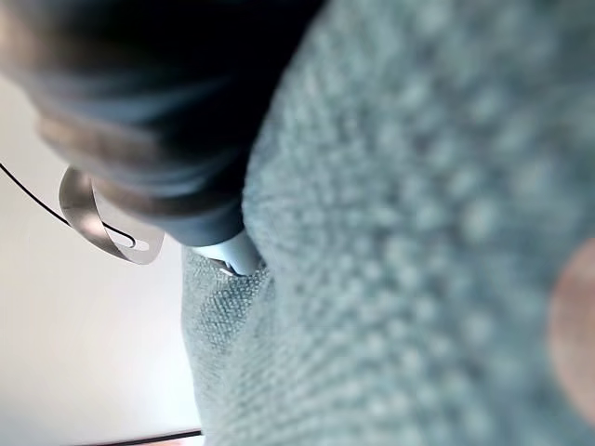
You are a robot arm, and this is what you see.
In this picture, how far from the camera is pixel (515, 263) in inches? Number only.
1.7
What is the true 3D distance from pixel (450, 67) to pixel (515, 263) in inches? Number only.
1.3
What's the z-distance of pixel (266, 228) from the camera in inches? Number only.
3.2
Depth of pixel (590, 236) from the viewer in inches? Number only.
1.5
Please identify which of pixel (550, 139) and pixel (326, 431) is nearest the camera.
pixel (550, 139)
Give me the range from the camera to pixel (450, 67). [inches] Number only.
1.8
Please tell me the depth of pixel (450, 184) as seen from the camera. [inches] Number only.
1.9
